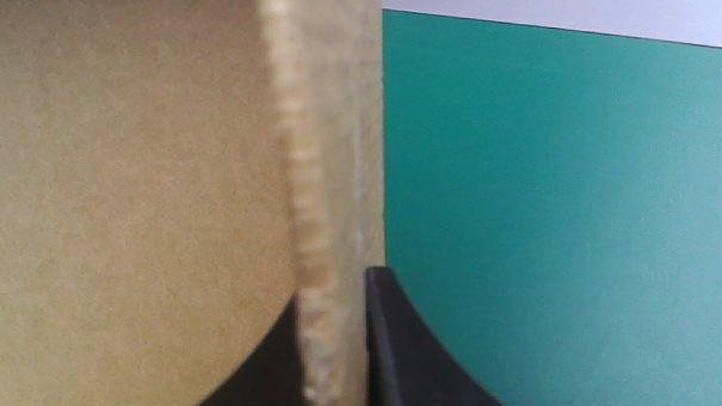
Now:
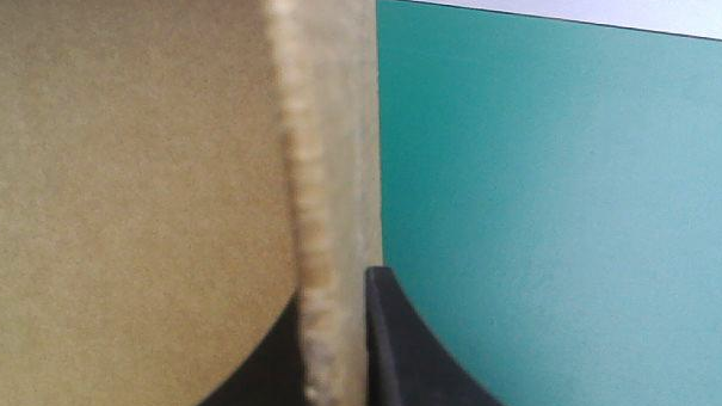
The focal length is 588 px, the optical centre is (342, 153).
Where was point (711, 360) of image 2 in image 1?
out of view
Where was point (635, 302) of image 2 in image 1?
[718, 264]
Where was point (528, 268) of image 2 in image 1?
[624, 236]
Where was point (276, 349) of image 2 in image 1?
on the gripper
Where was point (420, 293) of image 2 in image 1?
[529, 254]
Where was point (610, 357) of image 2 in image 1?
[695, 306]
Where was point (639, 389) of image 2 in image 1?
[719, 332]
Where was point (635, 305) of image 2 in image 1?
[718, 266]
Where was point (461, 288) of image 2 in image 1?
[565, 251]
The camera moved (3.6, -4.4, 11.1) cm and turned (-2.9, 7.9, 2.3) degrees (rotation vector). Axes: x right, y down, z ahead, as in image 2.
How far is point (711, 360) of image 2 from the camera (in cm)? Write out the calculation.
In image 1: out of view, so can't triangulate
Estimated depth ≈ 34.3 cm
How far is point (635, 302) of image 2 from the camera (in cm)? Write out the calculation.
In image 1: (718, 264)
Lens distortion: small
With the camera's turn undone = (718, 264) rotated by (2.9, -7.9, -2.3) degrees = (613, 214)
Shift in y = 214 - 302 = -88 px
Pixels from centre = 214 - 153 = 61 px
Depth = (focal length * move down - pixels from centre * move ahead) / shift = (588 * (-4.4) - 61 * 11.1) / (-88) = (-2587.2 - 677.1) / (-88) = -3264.3 / (-88) = 37.1 cm
